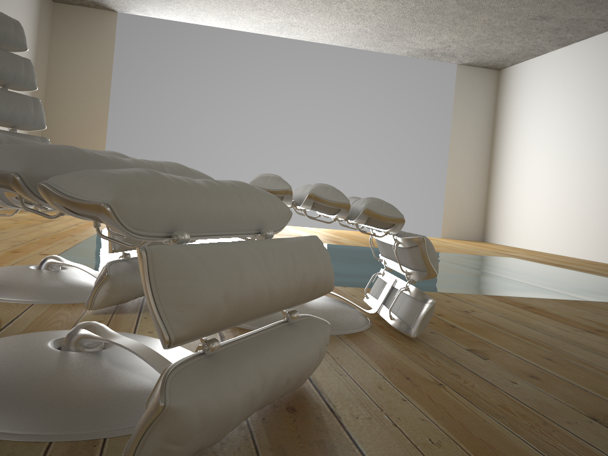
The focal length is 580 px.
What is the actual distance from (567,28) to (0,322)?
6327 millimetres

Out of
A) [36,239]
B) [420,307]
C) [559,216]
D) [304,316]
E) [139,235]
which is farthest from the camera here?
[559,216]

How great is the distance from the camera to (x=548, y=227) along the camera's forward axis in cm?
687

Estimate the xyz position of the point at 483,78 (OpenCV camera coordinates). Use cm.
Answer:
(255, -212, 811)

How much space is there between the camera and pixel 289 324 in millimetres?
1081

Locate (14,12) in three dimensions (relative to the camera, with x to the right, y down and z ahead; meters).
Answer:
(-2.73, -2.03, 5.39)

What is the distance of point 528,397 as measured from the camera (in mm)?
1238

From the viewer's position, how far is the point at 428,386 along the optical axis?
4.09 feet

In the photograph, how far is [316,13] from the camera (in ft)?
20.9

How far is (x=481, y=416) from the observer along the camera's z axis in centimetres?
110

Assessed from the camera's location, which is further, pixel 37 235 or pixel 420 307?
pixel 37 235

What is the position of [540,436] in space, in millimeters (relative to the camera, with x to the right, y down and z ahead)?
(412, 362, 1026)

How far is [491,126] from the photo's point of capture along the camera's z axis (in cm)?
820

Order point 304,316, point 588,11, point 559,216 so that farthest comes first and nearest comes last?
point 559,216
point 588,11
point 304,316

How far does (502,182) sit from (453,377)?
23.1 ft

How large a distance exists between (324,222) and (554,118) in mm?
6091

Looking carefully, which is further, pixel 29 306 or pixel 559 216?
pixel 559 216

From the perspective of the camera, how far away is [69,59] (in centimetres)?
694

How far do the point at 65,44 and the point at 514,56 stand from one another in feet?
18.4

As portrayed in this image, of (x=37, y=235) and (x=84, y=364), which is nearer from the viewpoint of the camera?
(x=84, y=364)

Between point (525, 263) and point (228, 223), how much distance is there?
436 centimetres

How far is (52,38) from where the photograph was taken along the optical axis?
22.6ft

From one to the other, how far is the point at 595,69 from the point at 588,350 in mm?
5472
